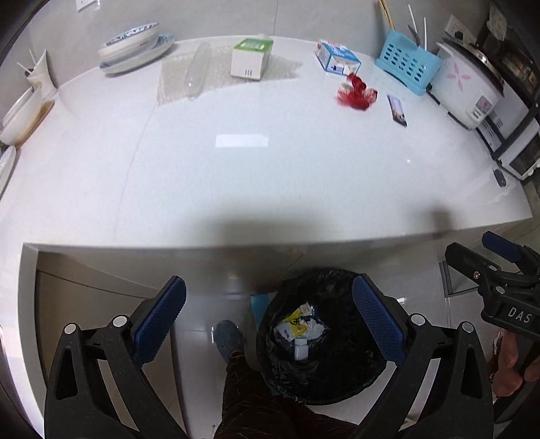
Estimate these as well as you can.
Which would the camera see as farther away: the white counter at x=236, y=176 or the green-white box at x=251, y=57?
Answer:
The green-white box.
Which would the camera see as farther away: the purple bar wrapper at x=397, y=110 or the black-lined trash bin at x=340, y=381?
Answer:
The black-lined trash bin.
Which would the camera see as farther away: the red crumpled wrapper at x=355, y=94 or the yellow wrapper at x=295, y=322?
Answer:
The yellow wrapper.
Which would the camera see as farther away: the spot at pixel x=245, y=145 or the spot at pixel x=188, y=201?
Answer:
The spot at pixel x=245, y=145.
Which would the camera see as farther away: the spot at pixel x=284, y=338 or the spot at pixel x=108, y=145?
Answer:
The spot at pixel x=284, y=338.
